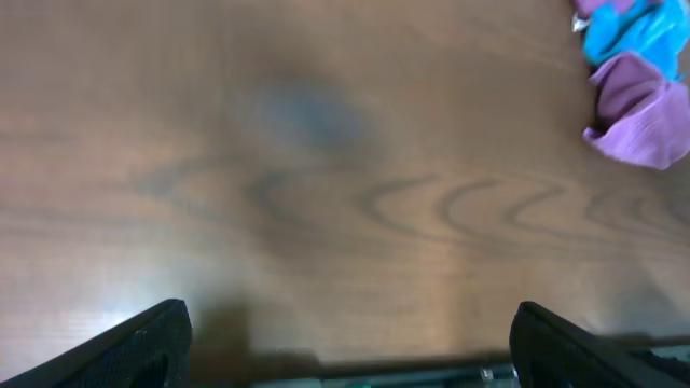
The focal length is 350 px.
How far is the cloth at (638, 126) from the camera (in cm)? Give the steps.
True size ≈ 14.1 cm
Endpoints: (633, 164), (647, 61)
Size in the image = √((647 - 633)² + (164 - 61)²) = 104 px
Depth = focal length × true size / size in the image = 350 × 14.1 / 104 = 47.5 cm
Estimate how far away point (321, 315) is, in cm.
34.0
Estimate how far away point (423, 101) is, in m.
0.425
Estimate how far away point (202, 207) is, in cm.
32.4
